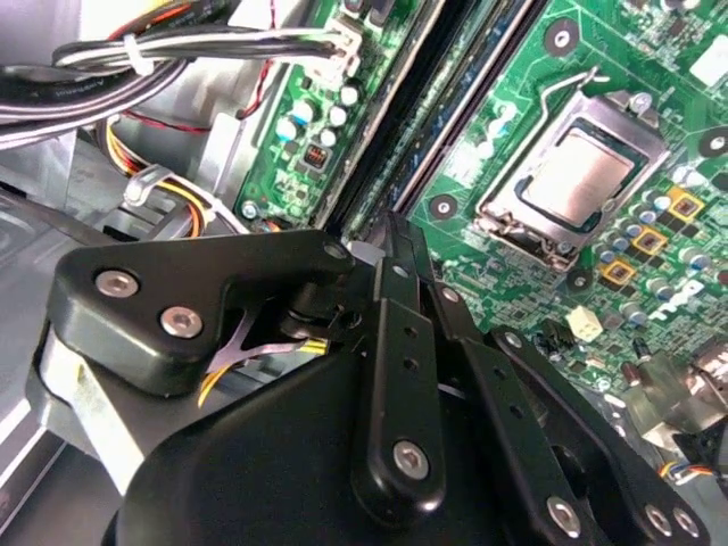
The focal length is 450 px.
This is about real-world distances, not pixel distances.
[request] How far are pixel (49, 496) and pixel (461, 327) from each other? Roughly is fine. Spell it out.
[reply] Eighteen centimetres.
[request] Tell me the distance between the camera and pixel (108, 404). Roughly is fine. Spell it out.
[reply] Seven centimetres.
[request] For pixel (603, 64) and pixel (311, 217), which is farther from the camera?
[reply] Pixel (311, 217).
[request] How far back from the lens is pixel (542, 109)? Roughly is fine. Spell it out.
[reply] Seventeen centimetres.
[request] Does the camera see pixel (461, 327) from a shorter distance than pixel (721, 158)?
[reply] Yes.
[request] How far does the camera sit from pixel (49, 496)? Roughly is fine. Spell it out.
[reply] Seventeen centimetres.
